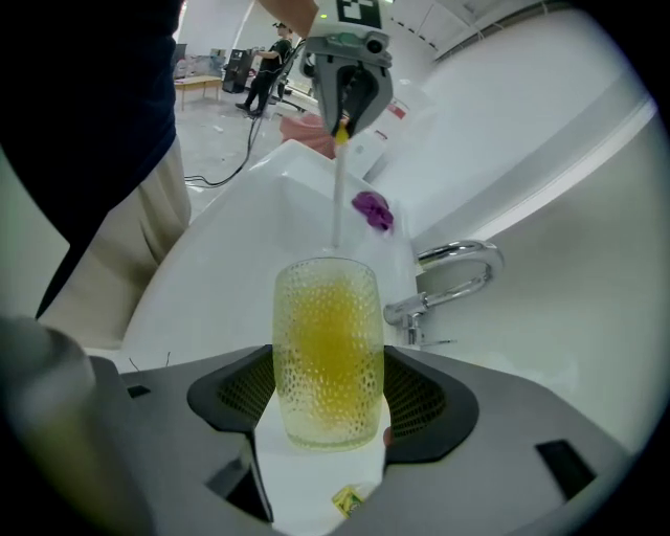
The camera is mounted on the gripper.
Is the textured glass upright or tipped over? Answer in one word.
Upright
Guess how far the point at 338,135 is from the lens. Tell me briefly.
It's 0.137 m away.
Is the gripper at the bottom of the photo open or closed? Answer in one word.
Closed
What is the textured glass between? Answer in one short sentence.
The glass is between the two black finger pads of the gripper.
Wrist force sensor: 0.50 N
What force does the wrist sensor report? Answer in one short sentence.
The wrist force sensor reads 0.50 N.
